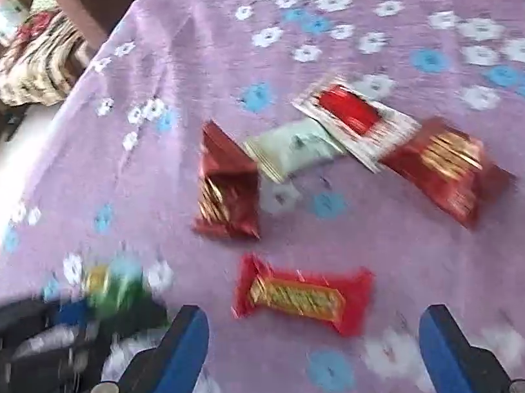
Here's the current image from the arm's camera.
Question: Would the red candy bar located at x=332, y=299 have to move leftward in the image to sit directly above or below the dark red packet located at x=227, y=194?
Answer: yes

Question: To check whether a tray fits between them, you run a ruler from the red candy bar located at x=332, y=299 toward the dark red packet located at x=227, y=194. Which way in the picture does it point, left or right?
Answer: left

